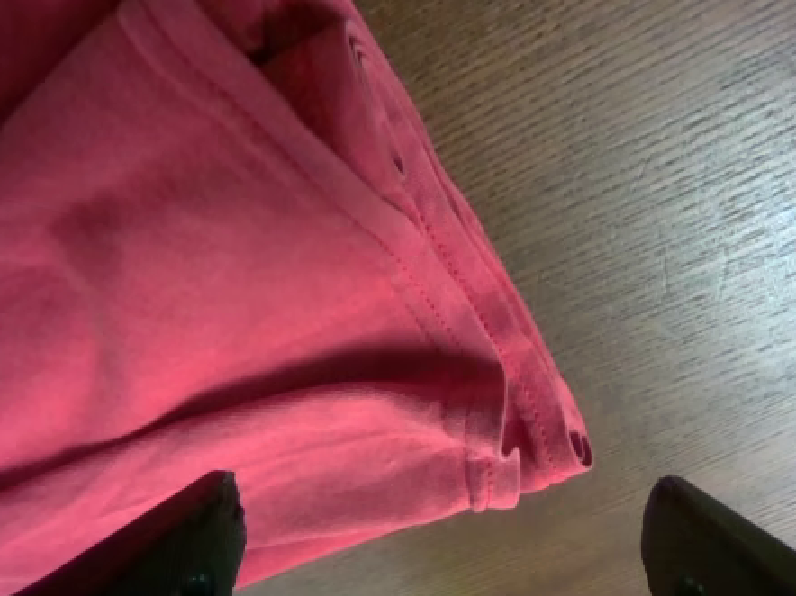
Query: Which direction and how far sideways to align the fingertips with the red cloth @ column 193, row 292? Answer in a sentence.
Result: The left/right gap between the gripper fingers and the red cloth @ column 193, row 292 measures 67 mm to the left.
